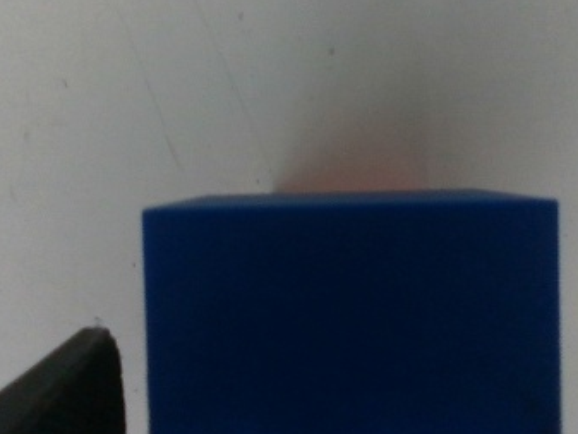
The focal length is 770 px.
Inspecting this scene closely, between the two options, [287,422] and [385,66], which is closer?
[287,422]

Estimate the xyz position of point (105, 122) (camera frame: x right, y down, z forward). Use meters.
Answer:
(-0.054, -0.028, 0.228)

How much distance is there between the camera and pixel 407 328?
0.14m

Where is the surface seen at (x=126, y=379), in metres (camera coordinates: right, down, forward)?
(-0.048, 0.048, 0.235)

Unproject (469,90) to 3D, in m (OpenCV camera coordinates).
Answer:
(0.055, -0.039, 0.233)

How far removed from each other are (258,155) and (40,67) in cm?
6.8

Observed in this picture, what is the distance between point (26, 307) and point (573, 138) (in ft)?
0.56

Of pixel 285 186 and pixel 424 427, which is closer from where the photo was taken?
pixel 424 427

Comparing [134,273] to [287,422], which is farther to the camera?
[134,273]

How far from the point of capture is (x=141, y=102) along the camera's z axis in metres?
0.23

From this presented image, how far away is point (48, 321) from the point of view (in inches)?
9.18

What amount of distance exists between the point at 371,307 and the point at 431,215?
20 millimetres

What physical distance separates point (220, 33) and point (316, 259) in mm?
112

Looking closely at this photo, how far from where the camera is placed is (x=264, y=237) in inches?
5.37

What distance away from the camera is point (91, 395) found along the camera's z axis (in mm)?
109

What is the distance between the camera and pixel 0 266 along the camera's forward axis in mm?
232

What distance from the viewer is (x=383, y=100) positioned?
0.23 metres

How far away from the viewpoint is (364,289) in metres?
0.14

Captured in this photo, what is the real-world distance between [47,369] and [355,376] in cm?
5.6

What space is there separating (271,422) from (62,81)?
0.434 ft

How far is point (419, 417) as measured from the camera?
139 mm
